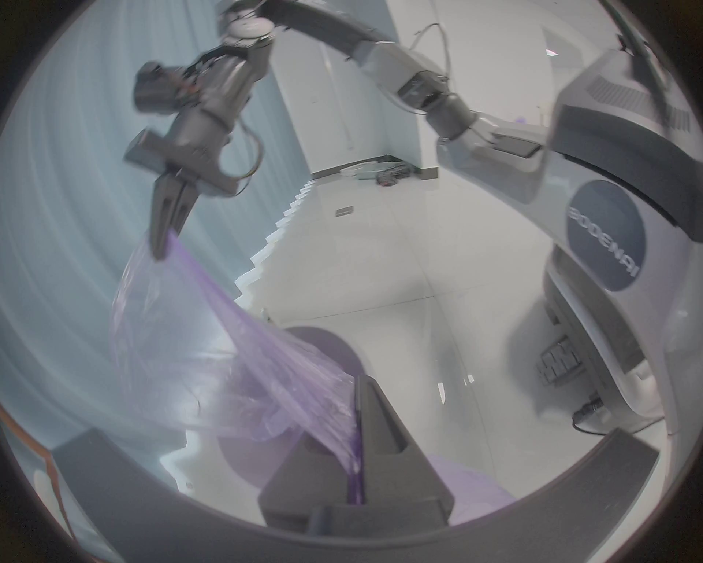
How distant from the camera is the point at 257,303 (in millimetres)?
715

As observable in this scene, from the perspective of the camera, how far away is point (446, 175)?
1349mm

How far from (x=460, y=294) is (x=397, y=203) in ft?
2.541

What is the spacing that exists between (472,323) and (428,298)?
0.486 feet

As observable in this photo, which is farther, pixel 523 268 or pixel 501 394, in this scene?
pixel 523 268

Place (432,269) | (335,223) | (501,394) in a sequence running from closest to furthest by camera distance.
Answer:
(501,394)
(432,269)
(335,223)

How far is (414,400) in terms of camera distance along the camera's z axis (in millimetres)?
351

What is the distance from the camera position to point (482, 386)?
0.325 meters

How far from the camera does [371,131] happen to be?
1.851 meters

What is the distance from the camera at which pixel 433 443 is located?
0.277 m

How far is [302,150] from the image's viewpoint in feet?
6.470

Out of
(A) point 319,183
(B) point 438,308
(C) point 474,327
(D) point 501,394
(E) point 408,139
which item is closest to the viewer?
(D) point 501,394

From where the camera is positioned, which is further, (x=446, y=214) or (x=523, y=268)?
(x=446, y=214)

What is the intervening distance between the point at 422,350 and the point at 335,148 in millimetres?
2373

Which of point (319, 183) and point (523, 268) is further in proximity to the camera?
point (319, 183)

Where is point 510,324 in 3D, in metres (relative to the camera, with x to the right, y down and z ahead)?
(0.420, 0.112, 0.405)

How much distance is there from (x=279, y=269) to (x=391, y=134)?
6.223 feet

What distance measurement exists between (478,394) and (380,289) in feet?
1.333

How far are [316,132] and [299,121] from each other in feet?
0.770

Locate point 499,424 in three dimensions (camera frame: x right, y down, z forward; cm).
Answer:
(29.2, 28.1, 25.6)

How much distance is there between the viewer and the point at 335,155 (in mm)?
2046

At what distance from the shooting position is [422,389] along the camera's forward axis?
1.194 ft

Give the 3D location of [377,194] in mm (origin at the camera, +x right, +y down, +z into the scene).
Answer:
(185, -624, 1285)
